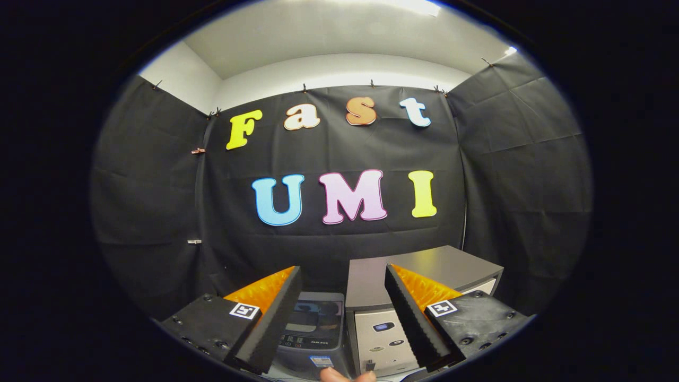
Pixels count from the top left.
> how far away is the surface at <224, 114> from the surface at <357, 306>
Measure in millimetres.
1646 mm
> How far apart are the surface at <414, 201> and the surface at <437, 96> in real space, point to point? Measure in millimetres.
1002 mm
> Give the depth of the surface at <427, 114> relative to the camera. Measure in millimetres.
965 mm
